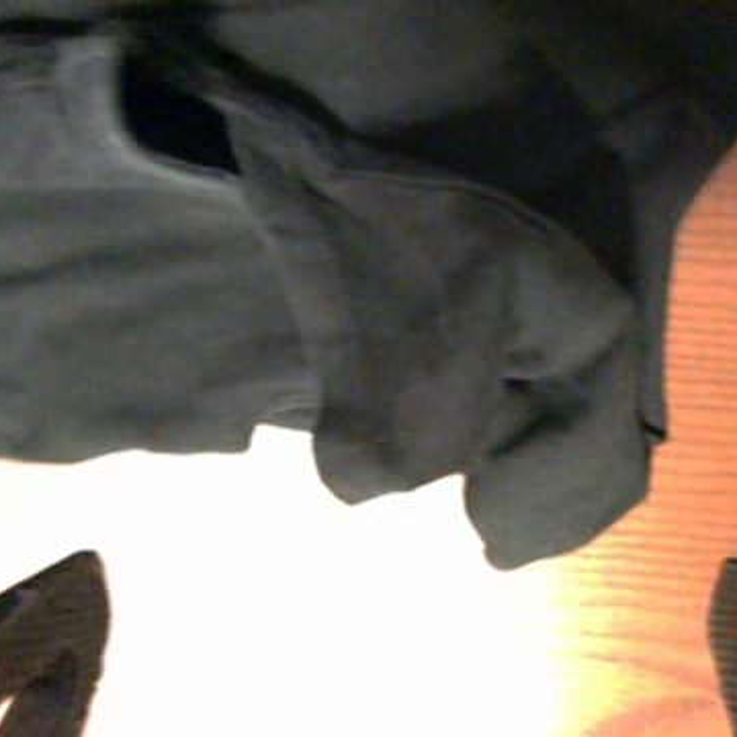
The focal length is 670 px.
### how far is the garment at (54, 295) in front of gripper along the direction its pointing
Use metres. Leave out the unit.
0.106

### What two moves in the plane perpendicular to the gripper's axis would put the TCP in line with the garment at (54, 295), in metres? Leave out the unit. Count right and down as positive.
-0.101, -0.011

